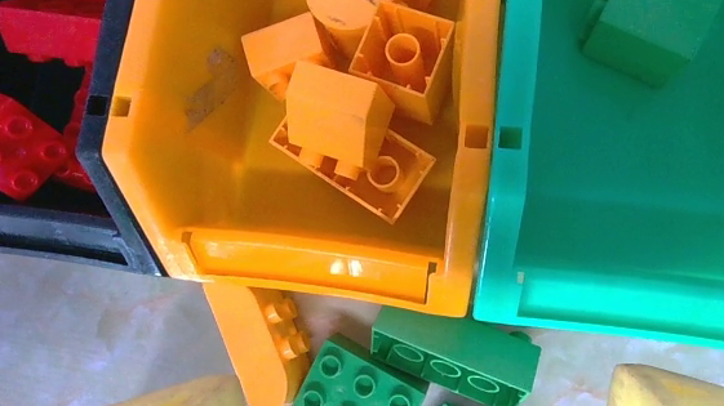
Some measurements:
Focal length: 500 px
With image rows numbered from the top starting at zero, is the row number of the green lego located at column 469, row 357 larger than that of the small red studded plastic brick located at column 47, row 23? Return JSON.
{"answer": "yes"}
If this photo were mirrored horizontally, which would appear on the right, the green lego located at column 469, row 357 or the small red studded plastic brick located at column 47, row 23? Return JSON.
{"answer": "the small red studded plastic brick"}
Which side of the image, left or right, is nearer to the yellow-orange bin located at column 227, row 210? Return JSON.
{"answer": "left"}
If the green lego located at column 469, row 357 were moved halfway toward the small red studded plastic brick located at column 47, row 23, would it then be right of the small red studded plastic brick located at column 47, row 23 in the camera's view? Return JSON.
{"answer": "yes"}
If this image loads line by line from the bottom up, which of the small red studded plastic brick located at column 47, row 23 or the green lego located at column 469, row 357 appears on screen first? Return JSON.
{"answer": "the green lego"}
